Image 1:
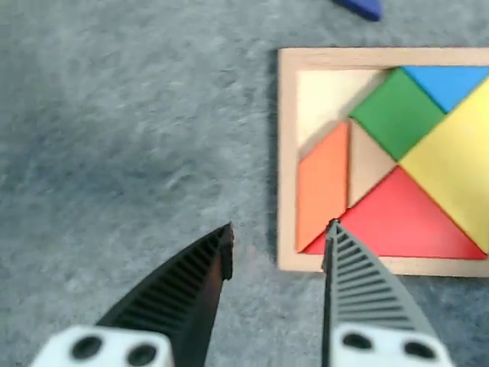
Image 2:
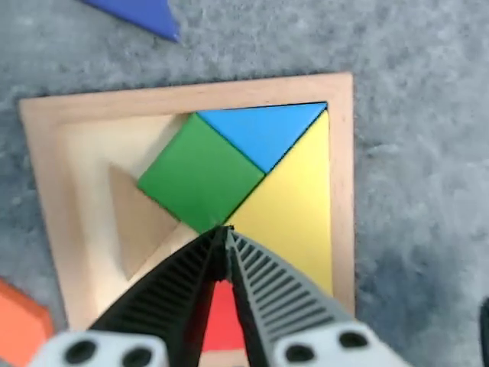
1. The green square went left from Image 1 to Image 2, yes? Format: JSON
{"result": "yes"}
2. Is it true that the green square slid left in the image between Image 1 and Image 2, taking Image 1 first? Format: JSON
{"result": "yes"}
